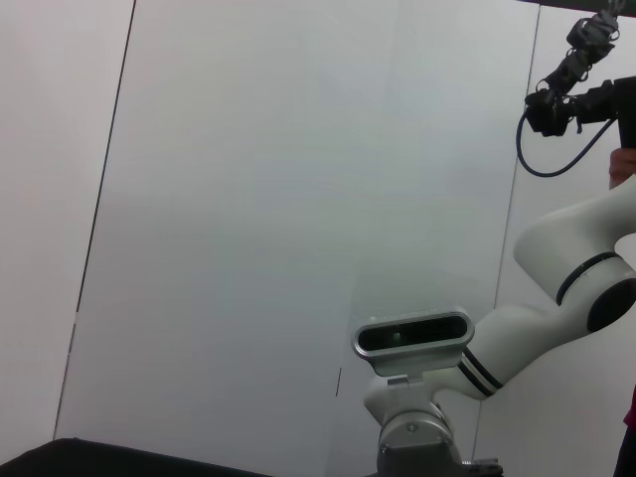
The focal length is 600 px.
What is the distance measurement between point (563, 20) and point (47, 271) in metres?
0.83

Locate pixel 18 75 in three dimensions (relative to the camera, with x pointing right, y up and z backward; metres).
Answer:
(-0.314, 0.179, -0.656)

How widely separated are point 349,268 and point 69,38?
46.8 centimetres

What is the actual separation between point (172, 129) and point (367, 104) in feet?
0.94

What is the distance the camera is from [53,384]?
2.664ft

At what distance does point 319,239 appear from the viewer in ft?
2.87

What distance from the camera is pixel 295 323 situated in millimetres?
854

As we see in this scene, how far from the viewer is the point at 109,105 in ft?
2.83

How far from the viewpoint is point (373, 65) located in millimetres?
908

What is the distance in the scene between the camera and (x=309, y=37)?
2.969 ft

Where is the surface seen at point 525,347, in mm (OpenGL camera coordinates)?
(203, -101, -580)

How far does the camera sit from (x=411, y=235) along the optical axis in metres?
0.88

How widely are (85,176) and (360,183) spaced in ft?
1.25

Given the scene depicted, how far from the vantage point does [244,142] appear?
88.2cm

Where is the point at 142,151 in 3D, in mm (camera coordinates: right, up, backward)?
(-239, 127, -862)

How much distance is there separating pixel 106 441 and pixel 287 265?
33.8 cm

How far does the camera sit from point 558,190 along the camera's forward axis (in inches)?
36.18

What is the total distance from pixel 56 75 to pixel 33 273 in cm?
23.9
